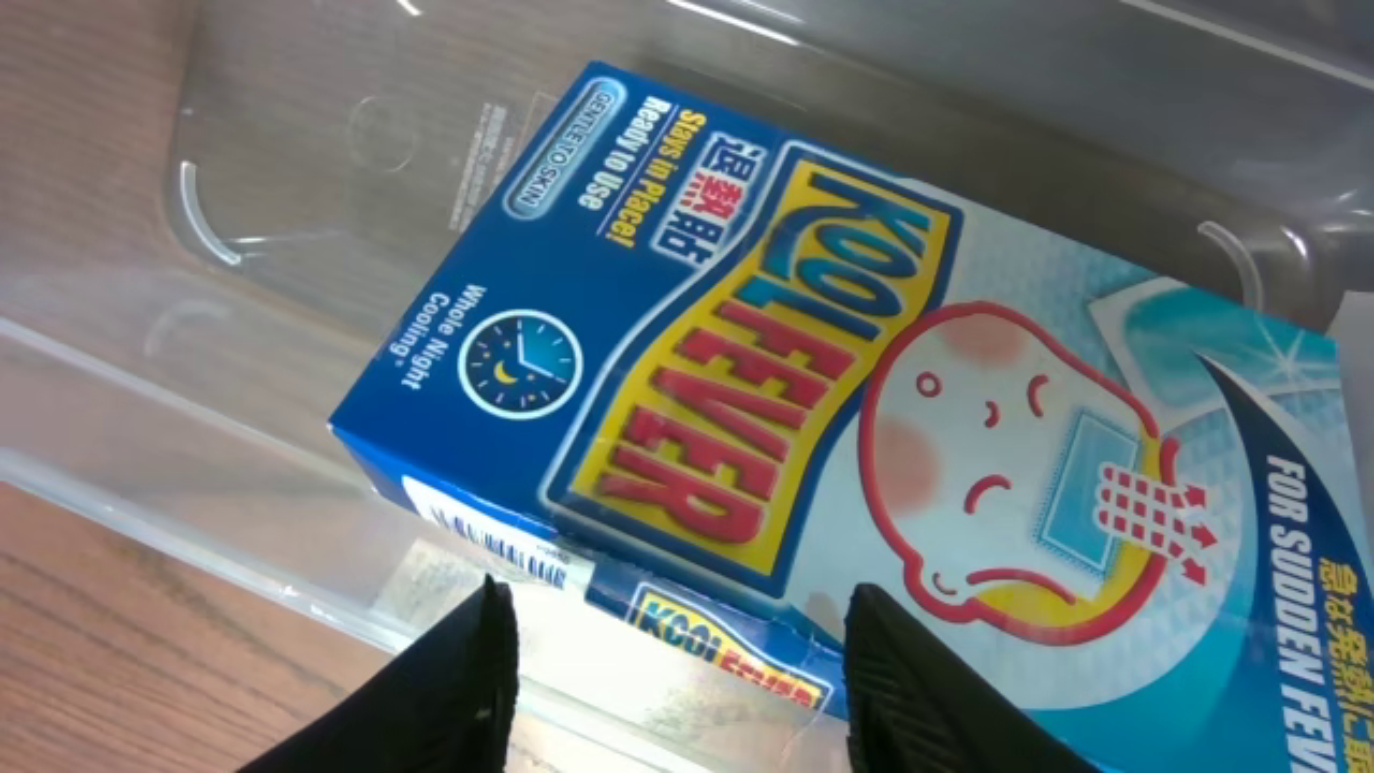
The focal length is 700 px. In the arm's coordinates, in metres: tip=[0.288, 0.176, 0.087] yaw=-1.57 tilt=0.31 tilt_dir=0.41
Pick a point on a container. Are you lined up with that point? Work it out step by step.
Container: at (1156, 127)
Spot straight below the gripper: (696, 576)
Gap right in the image ≈ 0.101 m
Gap up in the image ≈ 0.085 m
Image right, in the arm's axes = (cos(yaw), sin(yaw)) = (cos(-1.57), sin(-1.57)) = (0.001, -1.000)
Image up, in the arm's axes = (-sin(yaw), cos(yaw)) = (1.000, 0.001)
Move = gap right · image right + gap up · image up = 0.101 · (0.001, -1.000) + 0.085 · (1.000, 0.001) = (0.085, -0.101) m
New position = tip + move = (0.288, 0.176) + (0.085, -0.101) = (0.373, 0.075) m
Distance to move = √(0.085² + (-0.101)²) = 0.132 m
Lined up (within 0.02 m)? 0.132 ≥ 0.02, so no
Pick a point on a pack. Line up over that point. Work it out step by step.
Pack: at (756, 383)
Spot straight below the gripper: (696, 576)
Gap right in the image ≈ 0.009 m
Gap up in the image ≈ 0.029 m
Image right, in the arm's axes = (cos(yaw), sin(yaw)) = (cos(-1.57), sin(-1.57)) = (0.001, -1.000)
Image up, in the arm's axes = (-sin(yaw), cos(yaw)) = (1.000, 0.001)
Move = gap right · image right + gap up · image up = 0.009 · (0.001, -1.000) + 0.029 · (1.000, 0.001) = (0.029, -0.009) m
New position = tip + move = (0.288, 0.176) + (0.029, -0.009) = (0.317, 0.167) m
Distance to move = √(0.029² + (-0.009)²) = 0.030 m
Already lined up (within 0.02 m)? 0.030 ≥ 0.02, so no
